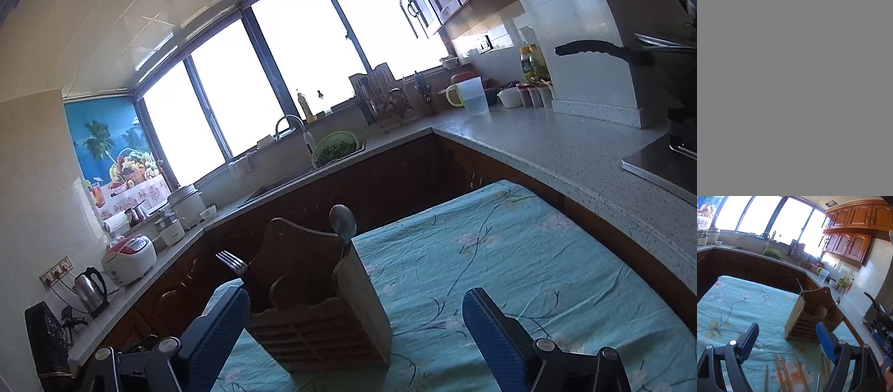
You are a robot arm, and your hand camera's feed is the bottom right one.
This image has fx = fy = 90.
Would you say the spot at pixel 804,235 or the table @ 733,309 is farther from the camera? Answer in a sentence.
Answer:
Of the spot at pixel 804,235 and the table @ 733,309, the one with the larger depth is the spot at pixel 804,235.
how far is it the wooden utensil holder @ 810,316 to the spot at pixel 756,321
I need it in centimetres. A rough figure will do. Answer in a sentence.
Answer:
The wooden utensil holder @ 810,316 and the spot at pixel 756,321 are 18 cm apart.
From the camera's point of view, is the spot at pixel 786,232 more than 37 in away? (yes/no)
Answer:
Yes
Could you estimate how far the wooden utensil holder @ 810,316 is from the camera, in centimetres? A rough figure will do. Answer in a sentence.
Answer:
The wooden utensil holder @ 810,316 appears at a camera distance of 23 cm.
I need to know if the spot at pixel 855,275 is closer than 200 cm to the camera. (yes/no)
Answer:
Yes
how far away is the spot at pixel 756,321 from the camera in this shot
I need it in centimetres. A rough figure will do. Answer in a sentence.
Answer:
The spot at pixel 756,321 appears at a camera distance of 28 cm.
